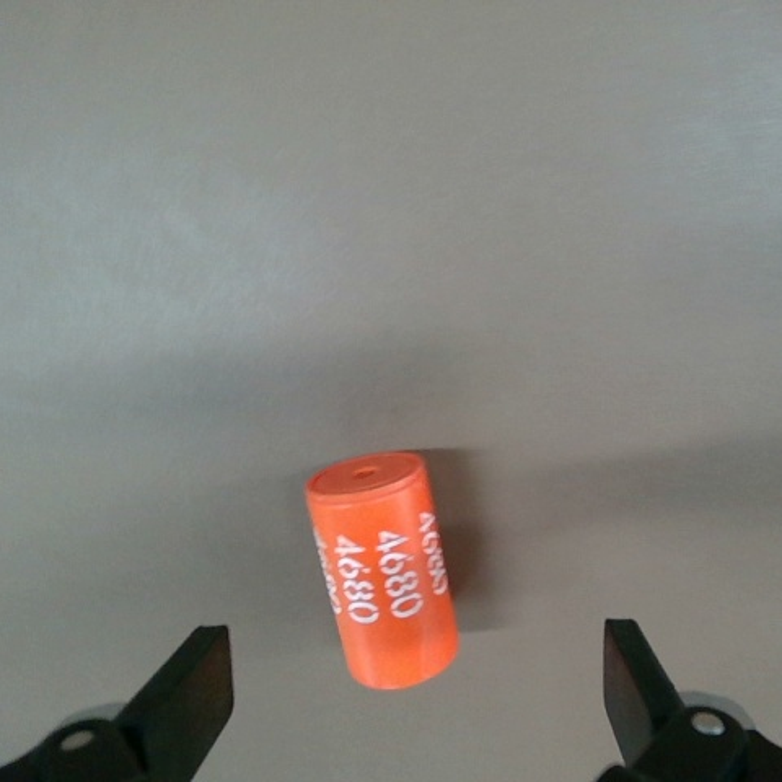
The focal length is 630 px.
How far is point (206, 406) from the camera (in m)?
0.267
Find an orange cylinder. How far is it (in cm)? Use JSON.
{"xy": [385, 569], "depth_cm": 22.3}
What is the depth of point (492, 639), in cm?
27.6
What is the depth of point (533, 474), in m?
0.257
